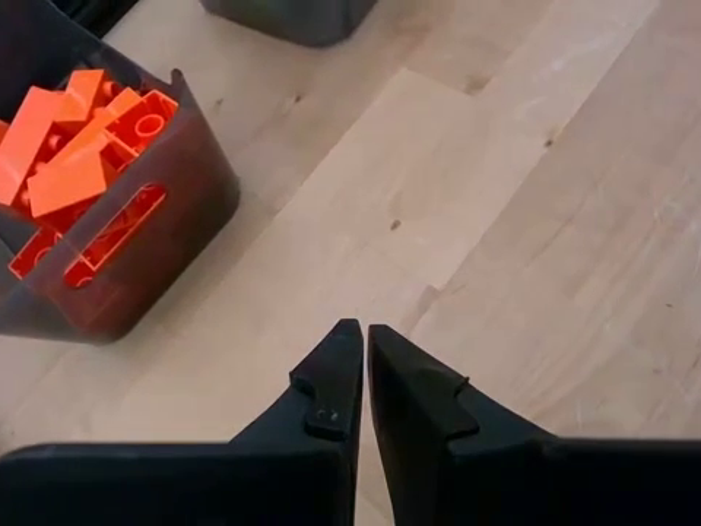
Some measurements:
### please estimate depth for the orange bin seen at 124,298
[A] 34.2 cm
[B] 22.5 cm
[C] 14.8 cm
B

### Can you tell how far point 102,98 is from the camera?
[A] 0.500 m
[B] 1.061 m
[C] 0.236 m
C

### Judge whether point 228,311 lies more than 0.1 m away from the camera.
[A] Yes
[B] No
A

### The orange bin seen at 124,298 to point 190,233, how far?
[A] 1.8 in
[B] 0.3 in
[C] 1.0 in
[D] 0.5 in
A

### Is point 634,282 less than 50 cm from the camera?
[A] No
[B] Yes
B

